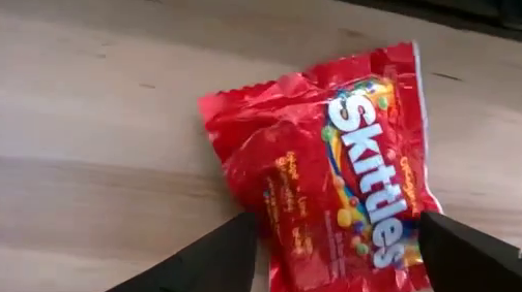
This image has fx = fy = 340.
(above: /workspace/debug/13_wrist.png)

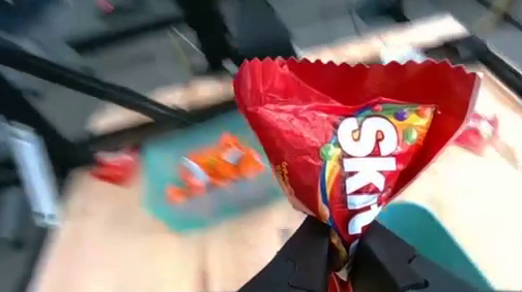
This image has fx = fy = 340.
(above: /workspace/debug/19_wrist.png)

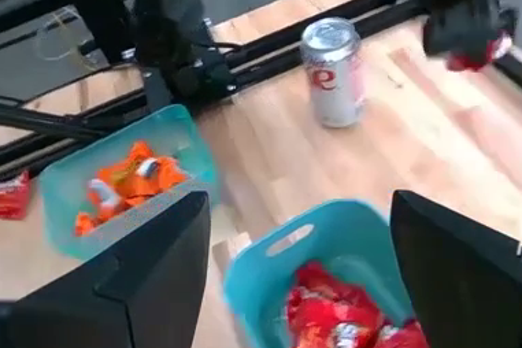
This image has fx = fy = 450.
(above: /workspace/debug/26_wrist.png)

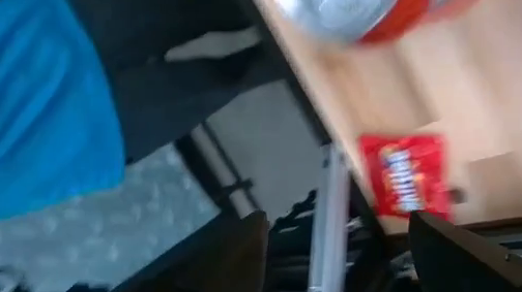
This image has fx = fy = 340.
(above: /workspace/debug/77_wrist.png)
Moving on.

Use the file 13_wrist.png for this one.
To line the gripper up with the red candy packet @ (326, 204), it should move 0.2 inches to the left and 0.3 inches up.
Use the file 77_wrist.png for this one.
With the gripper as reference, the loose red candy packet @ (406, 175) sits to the right.
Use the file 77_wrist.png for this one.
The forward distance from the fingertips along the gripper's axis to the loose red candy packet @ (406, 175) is 6.4 inches.
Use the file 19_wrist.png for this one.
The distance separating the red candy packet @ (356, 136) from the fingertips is 1.3 inches.
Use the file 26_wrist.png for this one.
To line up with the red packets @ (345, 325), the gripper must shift right.
